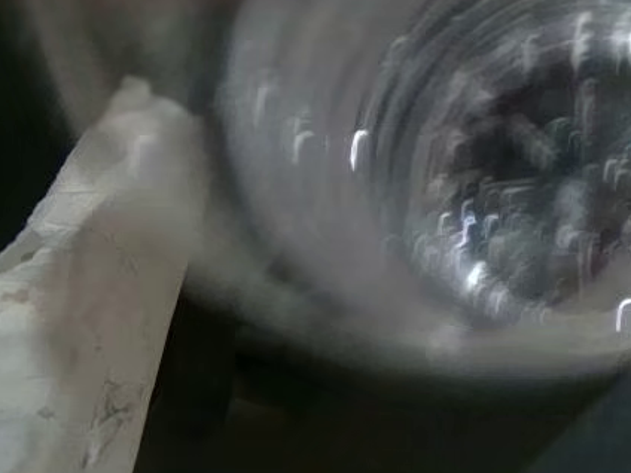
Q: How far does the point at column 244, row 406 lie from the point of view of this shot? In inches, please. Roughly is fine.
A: 9
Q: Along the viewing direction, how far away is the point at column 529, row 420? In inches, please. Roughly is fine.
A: 8
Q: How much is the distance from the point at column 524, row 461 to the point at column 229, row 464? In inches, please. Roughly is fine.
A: 3
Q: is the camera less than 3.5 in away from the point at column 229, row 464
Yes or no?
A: No
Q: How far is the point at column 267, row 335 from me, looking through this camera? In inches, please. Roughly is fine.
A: 9
